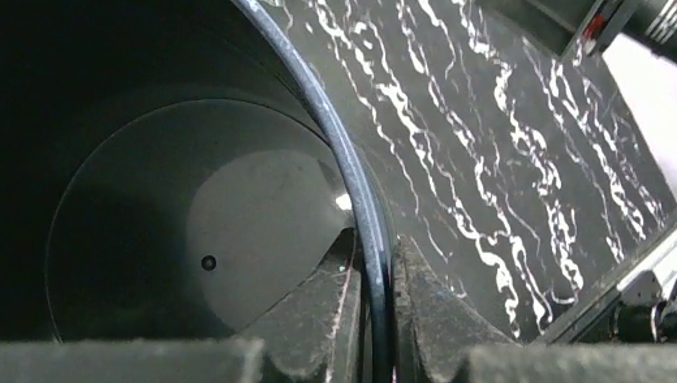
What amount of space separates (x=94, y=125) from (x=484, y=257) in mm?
469

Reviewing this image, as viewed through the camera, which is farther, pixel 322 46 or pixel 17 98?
pixel 322 46

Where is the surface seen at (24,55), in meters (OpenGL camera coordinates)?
(-0.108, 0.047, -0.201)

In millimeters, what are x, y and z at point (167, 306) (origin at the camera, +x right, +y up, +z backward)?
(-68, -46, -235)

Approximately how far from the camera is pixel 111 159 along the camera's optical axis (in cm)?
24.1

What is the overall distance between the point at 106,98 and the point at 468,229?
457mm

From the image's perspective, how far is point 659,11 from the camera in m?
0.366

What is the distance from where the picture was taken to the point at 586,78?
0.776 metres

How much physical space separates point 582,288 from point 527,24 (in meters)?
0.403

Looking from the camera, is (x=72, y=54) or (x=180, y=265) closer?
(x=72, y=54)

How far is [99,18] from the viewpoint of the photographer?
0.189 meters

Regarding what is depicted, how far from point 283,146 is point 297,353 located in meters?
0.170

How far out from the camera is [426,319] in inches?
3.29

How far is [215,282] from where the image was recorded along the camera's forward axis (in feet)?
0.758

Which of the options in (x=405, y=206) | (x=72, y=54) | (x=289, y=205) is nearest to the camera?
(x=72, y=54)

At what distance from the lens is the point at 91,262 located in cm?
23.7

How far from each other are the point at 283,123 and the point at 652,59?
2.476 ft

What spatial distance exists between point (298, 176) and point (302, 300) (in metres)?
0.140

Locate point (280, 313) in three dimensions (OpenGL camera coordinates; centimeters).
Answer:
(-0.9, -1.9, -8.9)

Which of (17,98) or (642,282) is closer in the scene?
(17,98)

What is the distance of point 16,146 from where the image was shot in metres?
0.222

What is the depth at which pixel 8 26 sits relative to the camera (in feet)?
0.622

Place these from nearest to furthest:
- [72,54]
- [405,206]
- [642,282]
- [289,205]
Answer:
[72,54] < [289,205] < [405,206] < [642,282]
